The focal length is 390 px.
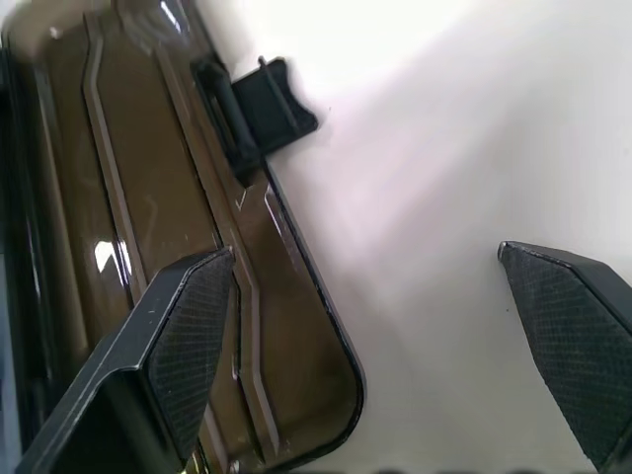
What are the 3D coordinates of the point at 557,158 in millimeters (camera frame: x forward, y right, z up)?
(104, 65, 21)

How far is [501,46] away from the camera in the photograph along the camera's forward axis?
11.6cm

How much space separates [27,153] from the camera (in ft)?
0.473

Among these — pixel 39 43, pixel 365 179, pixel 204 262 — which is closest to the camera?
pixel 204 262

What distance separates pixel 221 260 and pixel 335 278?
0.107ft

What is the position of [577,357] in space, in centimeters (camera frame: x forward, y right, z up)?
(7.1, 4.8, -2.2)

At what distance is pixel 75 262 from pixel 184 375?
0.083m

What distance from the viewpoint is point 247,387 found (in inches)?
4.03

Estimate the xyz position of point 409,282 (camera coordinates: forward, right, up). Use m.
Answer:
(0.104, 0.026, -0.013)

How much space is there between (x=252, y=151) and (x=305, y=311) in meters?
0.052

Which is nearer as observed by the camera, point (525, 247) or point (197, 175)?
point (525, 247)

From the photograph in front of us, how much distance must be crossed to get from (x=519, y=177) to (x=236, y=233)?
81mm

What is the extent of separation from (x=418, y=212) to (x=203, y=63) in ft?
0.299

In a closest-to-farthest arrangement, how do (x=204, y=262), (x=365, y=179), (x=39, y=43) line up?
(x=204, y=262) < (x=365, y=179) < (x=39, y=43)

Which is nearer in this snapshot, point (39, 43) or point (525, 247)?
point (525, 247)

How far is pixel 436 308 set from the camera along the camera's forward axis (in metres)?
0.100

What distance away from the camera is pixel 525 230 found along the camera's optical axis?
0.101m

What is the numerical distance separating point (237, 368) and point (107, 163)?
8.6 cm

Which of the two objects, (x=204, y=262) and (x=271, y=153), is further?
(x=271, y=153)

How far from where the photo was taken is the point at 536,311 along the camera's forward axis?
0.273ft

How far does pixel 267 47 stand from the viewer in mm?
136

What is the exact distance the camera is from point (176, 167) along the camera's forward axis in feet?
0.422

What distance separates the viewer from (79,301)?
0.123 metres
